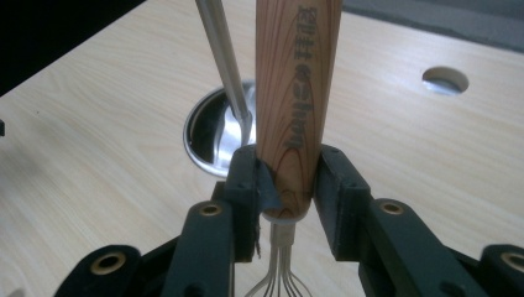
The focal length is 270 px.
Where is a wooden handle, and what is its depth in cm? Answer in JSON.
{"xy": [297, 22], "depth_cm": 7.3}
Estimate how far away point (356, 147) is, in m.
0.283
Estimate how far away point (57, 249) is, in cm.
26.7
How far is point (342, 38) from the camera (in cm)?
37.9
